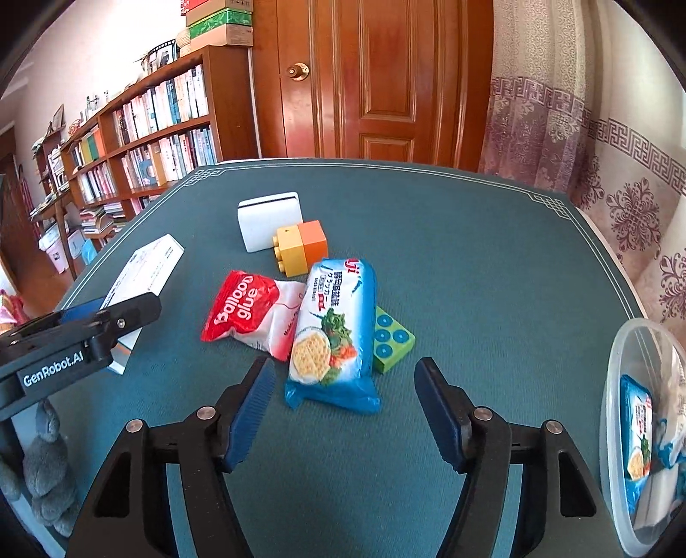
The estimated depth of pixel (504,244) from the camera is 0.25 m.
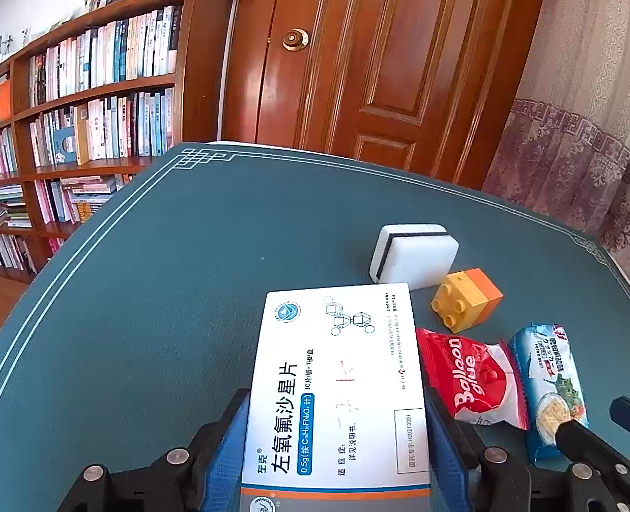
The estimated depth of pixel (182,180) from the camera is 0.35 m.
